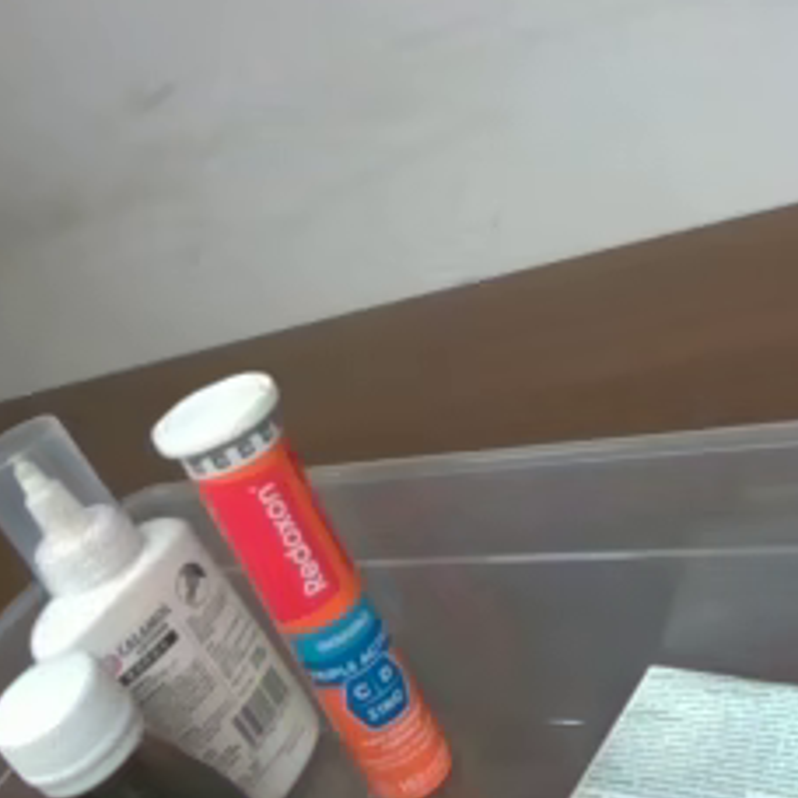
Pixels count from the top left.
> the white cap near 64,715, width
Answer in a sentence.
The span of the white cap near 64,715 from edge to edge is 2.9 cm.
